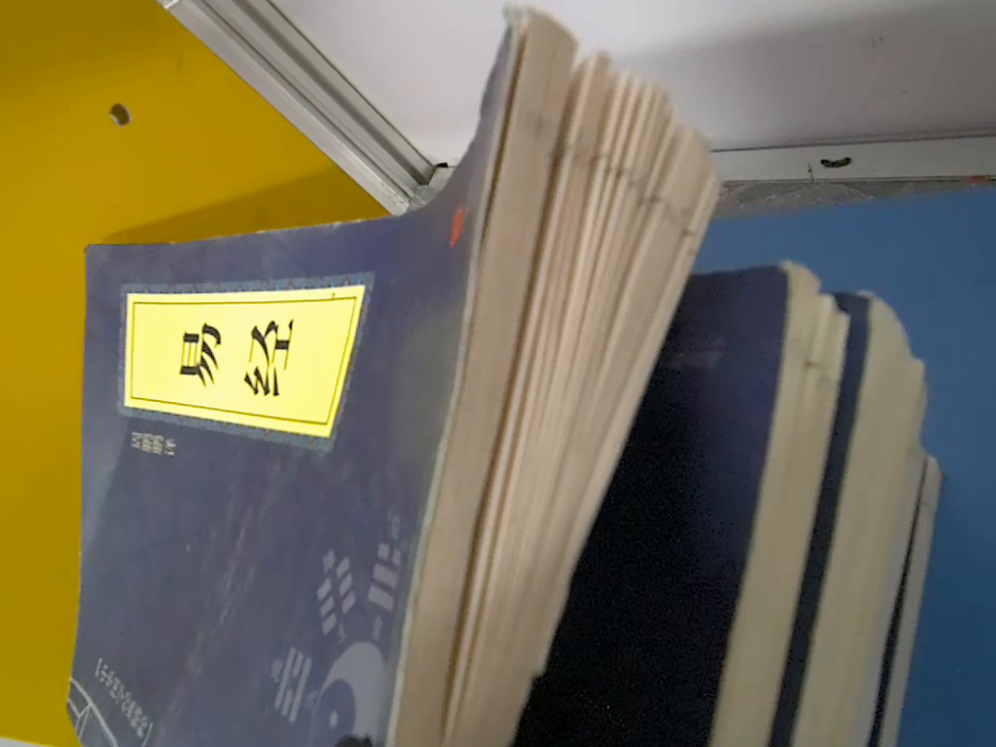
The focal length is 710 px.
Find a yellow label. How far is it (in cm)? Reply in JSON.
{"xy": [241, 358], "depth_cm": 15.0}
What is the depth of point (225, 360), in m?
0.155
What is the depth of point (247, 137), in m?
0.244
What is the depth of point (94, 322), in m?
0.210
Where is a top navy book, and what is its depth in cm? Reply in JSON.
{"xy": [257, 551], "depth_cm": 13.5}
